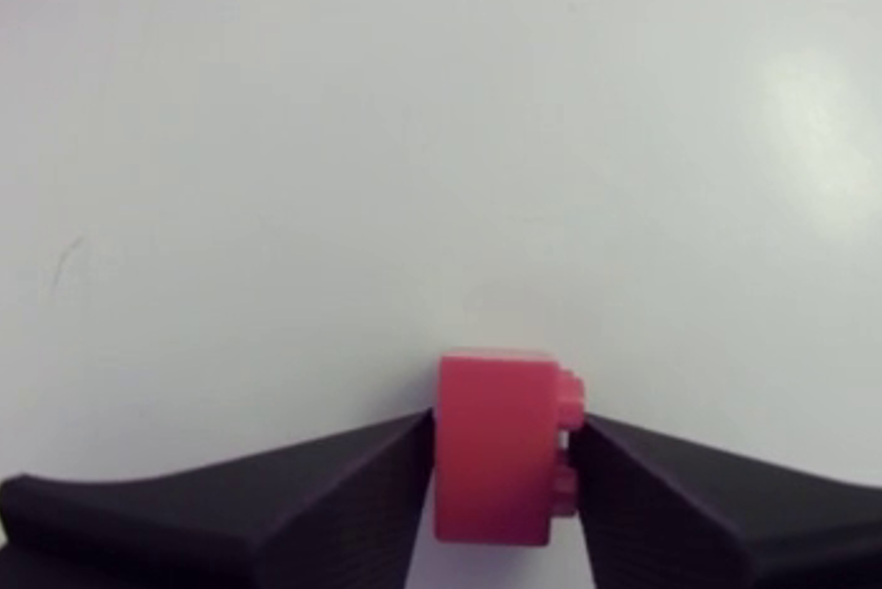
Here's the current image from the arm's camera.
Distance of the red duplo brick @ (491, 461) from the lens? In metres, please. Maybe 0.094 m.
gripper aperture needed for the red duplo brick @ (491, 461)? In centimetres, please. I'd estimate 2.3 cm.
